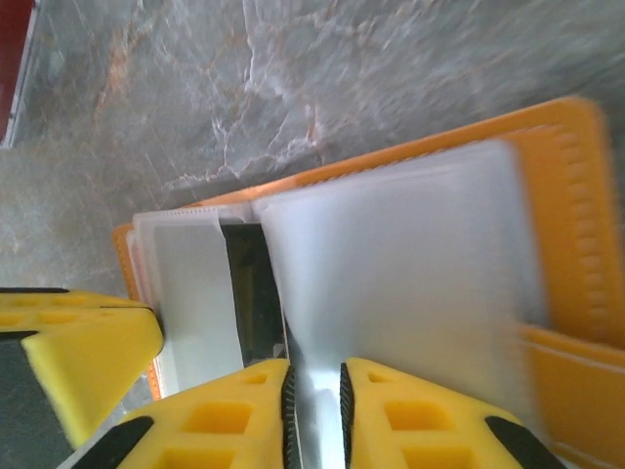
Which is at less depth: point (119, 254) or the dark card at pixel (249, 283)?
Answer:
The dark card at pixel (249, 283).
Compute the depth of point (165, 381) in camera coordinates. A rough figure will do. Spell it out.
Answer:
Fourteen centimetres.
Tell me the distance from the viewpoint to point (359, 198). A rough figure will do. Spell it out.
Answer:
Eight centimetres.
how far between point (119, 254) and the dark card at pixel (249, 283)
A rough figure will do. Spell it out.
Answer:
Eight centimetres.
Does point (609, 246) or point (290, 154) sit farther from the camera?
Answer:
Point (290, 154).
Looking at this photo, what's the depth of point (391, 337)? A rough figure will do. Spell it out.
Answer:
Eight centimetres.
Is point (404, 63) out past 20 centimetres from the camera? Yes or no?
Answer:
No.
